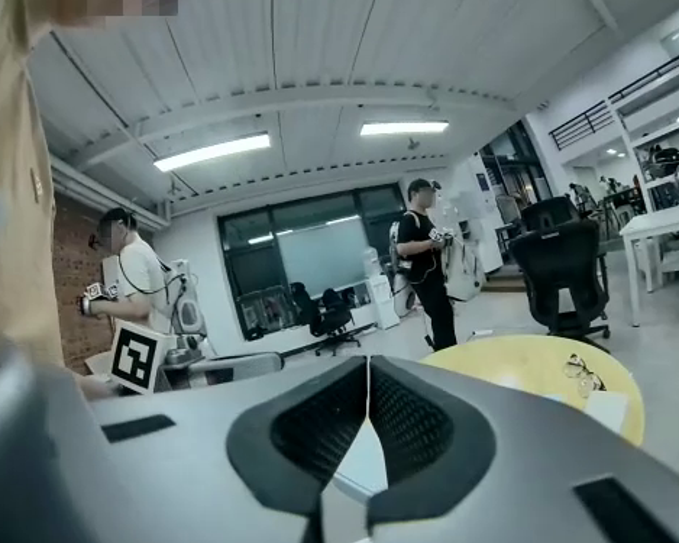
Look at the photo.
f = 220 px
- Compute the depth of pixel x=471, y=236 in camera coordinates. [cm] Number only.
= 404.0
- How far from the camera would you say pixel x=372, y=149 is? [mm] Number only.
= 3707
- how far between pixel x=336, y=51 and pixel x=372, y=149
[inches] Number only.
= 89.1
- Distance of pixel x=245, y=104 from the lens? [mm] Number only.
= 1891
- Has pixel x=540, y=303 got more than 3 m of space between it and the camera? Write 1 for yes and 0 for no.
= 0
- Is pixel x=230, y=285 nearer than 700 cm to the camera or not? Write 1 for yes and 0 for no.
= 1
